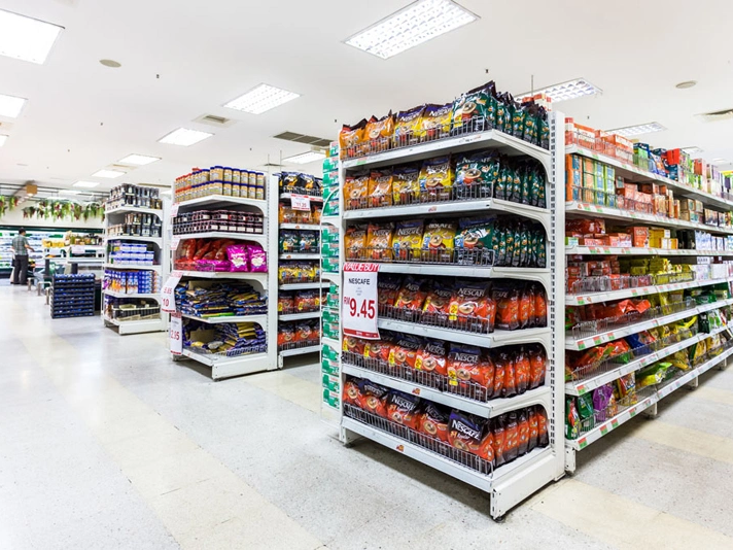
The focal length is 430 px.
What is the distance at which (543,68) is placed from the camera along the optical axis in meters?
5.48

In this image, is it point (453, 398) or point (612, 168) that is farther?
point (612, 168)

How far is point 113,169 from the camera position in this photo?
1291 cm

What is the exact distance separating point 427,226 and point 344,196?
68 cm

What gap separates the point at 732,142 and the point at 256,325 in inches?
401

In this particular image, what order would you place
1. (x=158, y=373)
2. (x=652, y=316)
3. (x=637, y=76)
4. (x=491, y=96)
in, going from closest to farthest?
1. (x=491, y=96)
2. (x=652, y=316)
3. (x=158, y=373)
4. (x=637, y=76)

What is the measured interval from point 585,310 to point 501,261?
1.13m

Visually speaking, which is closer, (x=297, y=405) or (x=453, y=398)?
(x=453, y=398)

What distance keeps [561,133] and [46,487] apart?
3.43 metres

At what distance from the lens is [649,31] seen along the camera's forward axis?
14.8ft

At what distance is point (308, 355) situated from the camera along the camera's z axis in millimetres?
5861

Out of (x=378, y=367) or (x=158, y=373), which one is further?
(x=158, y=373)

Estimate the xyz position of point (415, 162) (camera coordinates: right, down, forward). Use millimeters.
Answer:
(316, -722, 2776)

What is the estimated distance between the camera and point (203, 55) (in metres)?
5.33

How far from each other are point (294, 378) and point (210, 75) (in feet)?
14.0

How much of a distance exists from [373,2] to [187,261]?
3329mm

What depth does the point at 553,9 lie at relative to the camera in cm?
414

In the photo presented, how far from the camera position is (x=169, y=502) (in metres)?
2.24

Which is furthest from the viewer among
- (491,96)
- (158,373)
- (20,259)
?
(20,259)

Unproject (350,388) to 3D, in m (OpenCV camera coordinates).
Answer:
(-0.11, 0.77, 2.95)

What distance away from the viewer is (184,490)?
2.35 m

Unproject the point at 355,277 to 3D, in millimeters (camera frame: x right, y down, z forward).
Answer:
(-66, 17, 2756)

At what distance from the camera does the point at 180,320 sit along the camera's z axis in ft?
16.9
